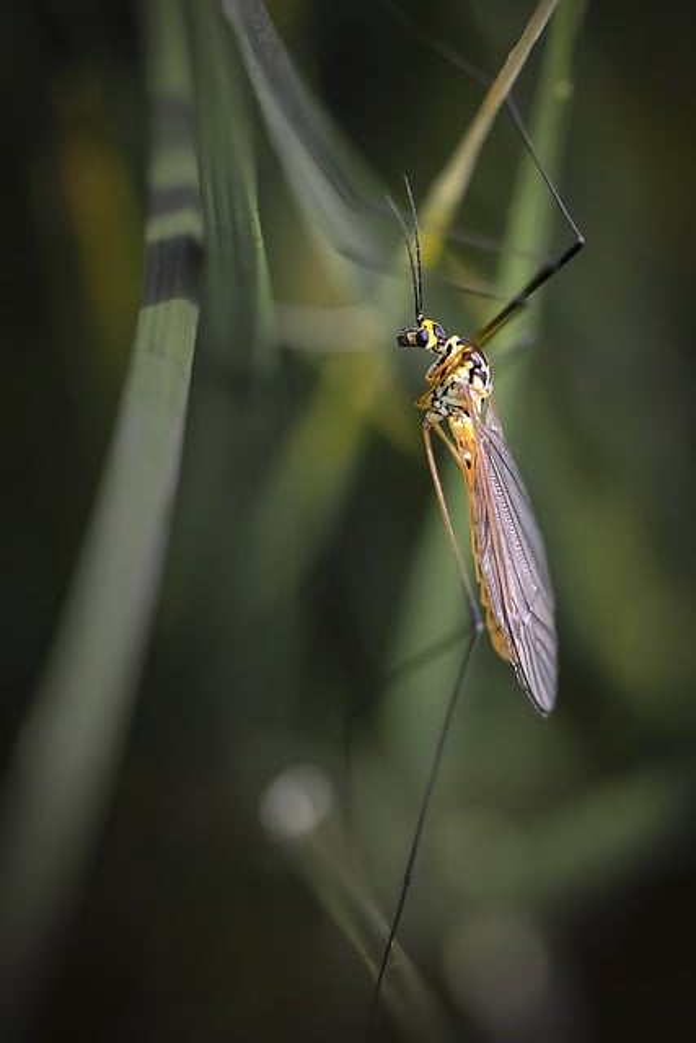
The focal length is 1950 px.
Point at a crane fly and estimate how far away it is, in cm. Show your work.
Position in the image: (486, 496)
Endpoints: (369, 1017), (512, 105)
Apparent size = √((512 − 369)² + (1017 − 105)²) = 923 px
Physical size ≈ 3.9 cm
Distance = focal length × physical size ÷ apparent size = 1950 × 3.9 ÷ 923 = 8.2 cm
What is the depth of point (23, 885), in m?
0.06
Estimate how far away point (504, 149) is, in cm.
9.4
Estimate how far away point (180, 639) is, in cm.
9.4
